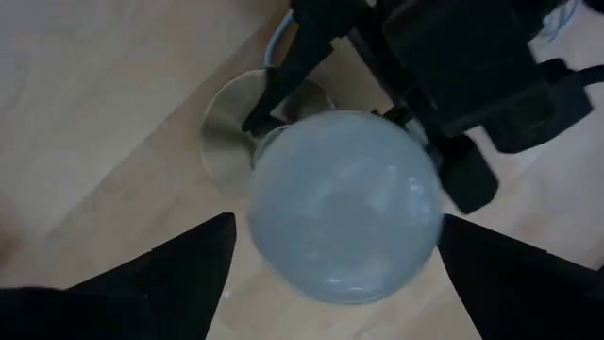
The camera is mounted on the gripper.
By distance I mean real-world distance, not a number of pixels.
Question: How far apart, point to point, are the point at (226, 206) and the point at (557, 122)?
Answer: Approximately 204 mm.

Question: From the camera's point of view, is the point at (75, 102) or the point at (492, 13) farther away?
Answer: The point at (75, 102).

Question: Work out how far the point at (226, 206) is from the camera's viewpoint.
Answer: Approximately 239 mm.

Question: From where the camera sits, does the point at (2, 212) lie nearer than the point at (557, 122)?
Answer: No.

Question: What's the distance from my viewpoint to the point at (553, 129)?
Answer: Approximately 109 mm.

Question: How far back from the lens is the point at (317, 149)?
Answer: Approximately 94 mm.

